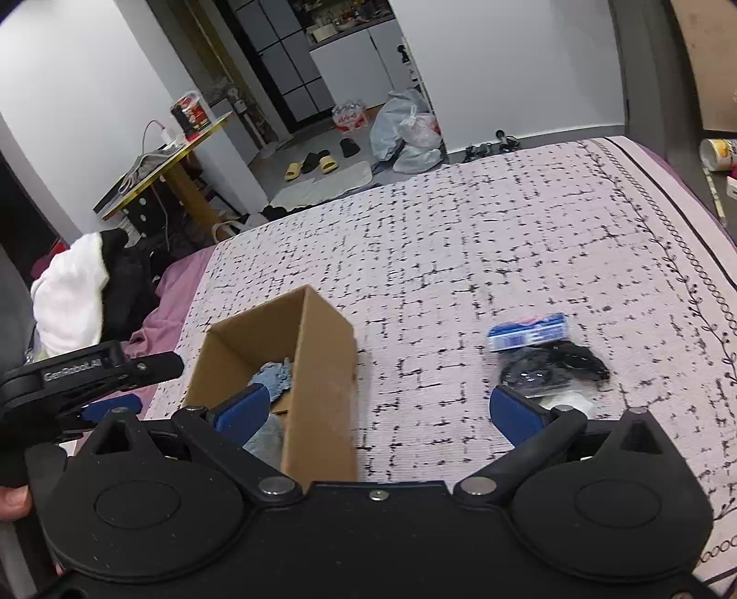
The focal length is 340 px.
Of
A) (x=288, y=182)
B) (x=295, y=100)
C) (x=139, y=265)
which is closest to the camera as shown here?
(x=139, y=265)

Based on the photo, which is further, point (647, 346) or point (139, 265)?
point (139, 265)

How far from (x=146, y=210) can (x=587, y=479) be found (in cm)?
170.1

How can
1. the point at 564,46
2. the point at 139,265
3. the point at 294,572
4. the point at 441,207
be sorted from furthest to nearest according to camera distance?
1. the point at 564,46
2. the point at 139,265
3. the point at 441,207
4. the point at 294,572

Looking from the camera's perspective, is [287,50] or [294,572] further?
[287,50]

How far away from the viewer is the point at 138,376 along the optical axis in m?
0.154

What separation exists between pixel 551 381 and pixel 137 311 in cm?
88.0

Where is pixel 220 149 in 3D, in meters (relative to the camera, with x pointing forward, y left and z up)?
(1.608, 0.862, 0.847)

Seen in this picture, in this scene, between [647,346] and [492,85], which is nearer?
[647,346]

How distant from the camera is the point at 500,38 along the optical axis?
1001mm

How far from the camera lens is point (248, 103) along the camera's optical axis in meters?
2.656

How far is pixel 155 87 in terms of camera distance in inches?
46.93

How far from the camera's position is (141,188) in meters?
0.709

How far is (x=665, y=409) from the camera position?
0.677ft

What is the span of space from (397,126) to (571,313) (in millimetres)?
1501

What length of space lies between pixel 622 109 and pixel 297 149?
235.6cm

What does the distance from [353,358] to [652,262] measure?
0.355 m

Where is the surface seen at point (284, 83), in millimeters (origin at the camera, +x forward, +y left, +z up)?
(2684, 882, 2086)

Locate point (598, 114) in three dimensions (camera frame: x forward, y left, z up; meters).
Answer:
(1.147, -0.999, 0.861)

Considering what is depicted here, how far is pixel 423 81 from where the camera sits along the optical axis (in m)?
1.209

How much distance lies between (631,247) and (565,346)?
0.194 meters

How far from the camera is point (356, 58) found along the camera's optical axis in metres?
2.082

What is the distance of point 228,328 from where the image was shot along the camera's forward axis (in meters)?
0.362
